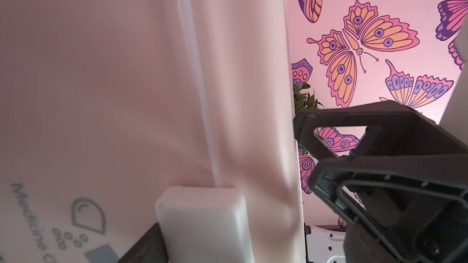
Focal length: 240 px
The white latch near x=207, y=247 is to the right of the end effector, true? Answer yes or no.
No

